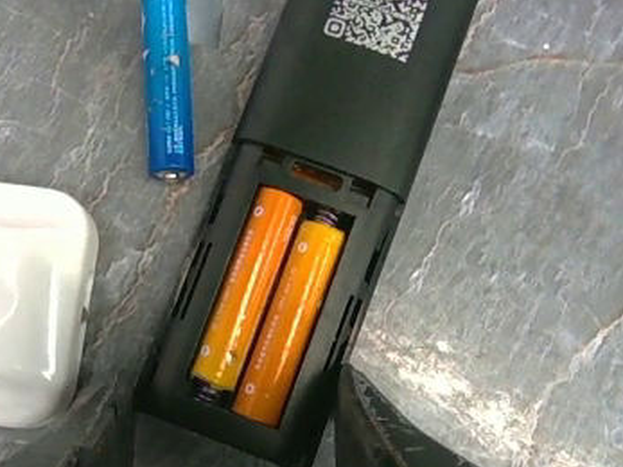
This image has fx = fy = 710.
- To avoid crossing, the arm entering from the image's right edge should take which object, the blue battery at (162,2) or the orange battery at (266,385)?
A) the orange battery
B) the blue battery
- A) the orange battery
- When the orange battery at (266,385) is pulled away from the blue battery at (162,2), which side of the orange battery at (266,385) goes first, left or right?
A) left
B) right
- B) right
